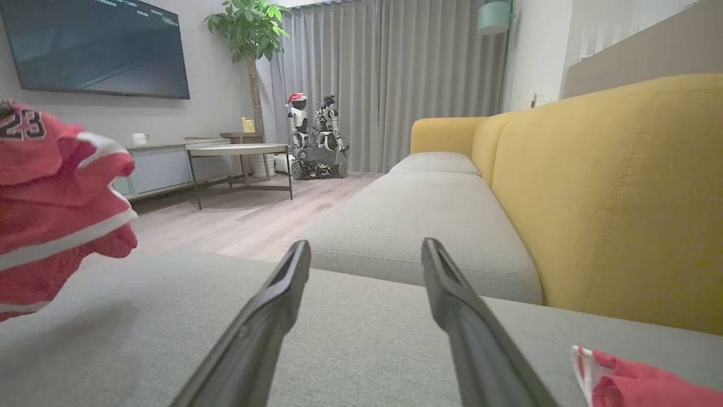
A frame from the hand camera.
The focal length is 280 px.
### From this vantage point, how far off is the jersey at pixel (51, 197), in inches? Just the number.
9.9

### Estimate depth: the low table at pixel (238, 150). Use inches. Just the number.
78.8

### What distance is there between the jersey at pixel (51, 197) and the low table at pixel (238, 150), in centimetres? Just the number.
192.2

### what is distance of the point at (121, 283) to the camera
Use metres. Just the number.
0.430

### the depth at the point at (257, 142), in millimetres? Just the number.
3125

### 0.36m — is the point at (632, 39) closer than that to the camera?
no

